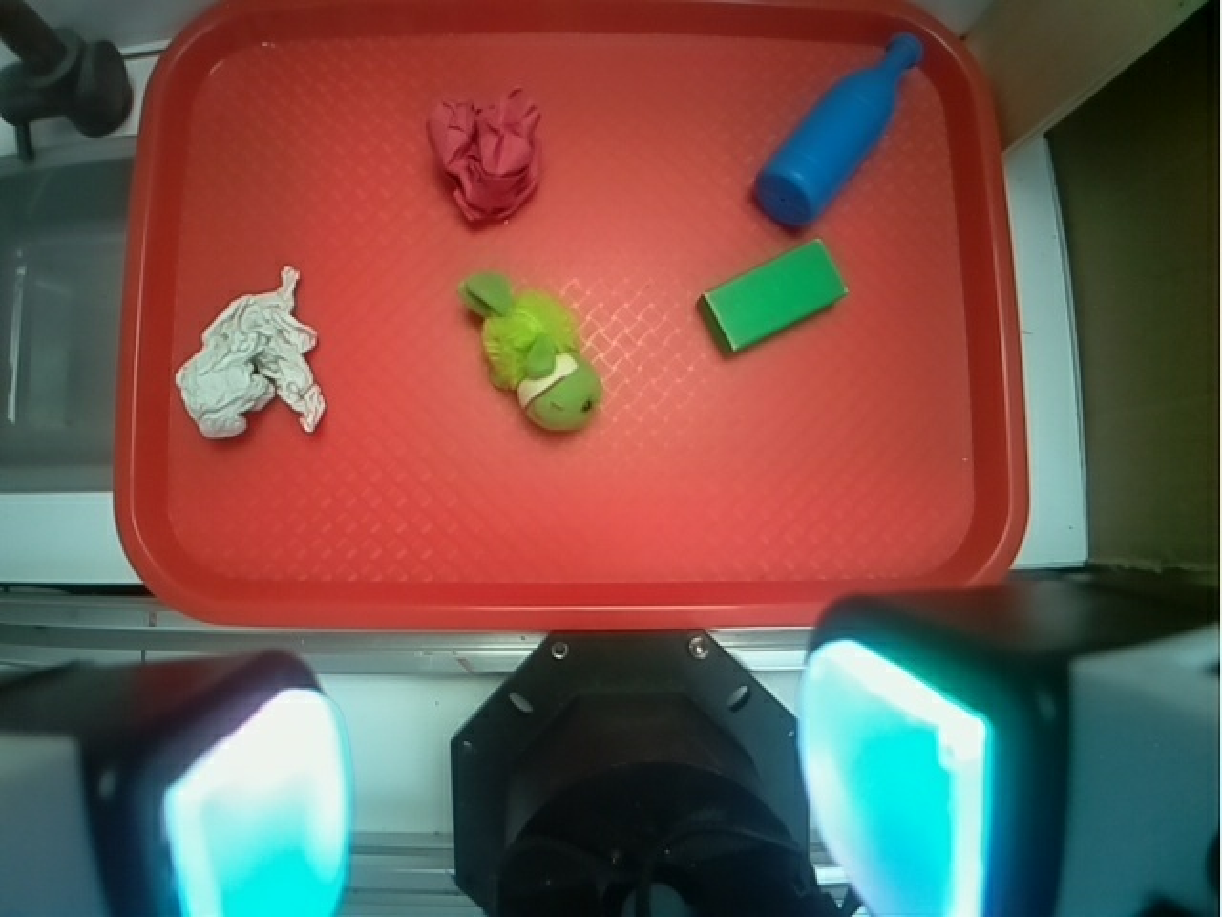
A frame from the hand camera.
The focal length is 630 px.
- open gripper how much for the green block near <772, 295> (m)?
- approximately 0.03 m
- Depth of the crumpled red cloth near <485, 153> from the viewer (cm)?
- approximately 27 cm
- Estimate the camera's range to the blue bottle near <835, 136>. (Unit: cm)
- approximately 27 cm
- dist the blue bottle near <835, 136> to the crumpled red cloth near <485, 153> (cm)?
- approximately 16 cm
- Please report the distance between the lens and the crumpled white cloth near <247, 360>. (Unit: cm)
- approximately 28 cm
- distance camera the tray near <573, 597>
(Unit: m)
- approximately 0.28 m
